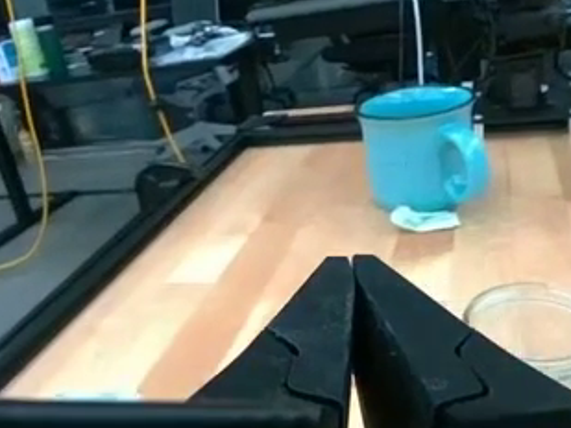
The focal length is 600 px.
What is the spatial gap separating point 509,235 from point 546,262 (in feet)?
0.17

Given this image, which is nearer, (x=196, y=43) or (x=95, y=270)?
(x=95, y=270)

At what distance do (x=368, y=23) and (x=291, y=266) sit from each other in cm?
68.8

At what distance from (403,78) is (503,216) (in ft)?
1.97

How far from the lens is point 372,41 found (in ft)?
3.78

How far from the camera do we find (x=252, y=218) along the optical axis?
0.60 m

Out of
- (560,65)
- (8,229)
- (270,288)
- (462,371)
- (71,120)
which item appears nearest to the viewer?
(462,371)

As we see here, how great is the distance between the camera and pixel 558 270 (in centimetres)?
43.2

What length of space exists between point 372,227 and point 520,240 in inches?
5.02

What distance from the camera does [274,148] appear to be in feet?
2.60

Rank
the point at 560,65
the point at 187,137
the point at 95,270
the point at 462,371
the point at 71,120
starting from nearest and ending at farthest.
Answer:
1. the point at 462,371
2. the point at 95,270
3. the point at 560,65
4. the point at 187,137
5. the point at 71,120

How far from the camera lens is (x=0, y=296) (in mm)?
2289

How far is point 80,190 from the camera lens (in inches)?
121.70

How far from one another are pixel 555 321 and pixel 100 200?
290.0cm

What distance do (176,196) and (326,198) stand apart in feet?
0.53

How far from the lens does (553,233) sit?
47.9cm

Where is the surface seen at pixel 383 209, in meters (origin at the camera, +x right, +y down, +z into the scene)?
(0.093, -0.005, 0.569)

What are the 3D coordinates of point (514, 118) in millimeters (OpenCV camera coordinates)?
(272, -113, 696)

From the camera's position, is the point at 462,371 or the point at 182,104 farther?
the point at 182,104

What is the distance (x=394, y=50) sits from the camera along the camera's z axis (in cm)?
111.1

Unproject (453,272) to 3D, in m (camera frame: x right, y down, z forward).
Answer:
(0.127, 0.044, 0.453)

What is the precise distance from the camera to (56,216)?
9.649 feet

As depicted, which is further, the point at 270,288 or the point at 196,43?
the point at 196,43
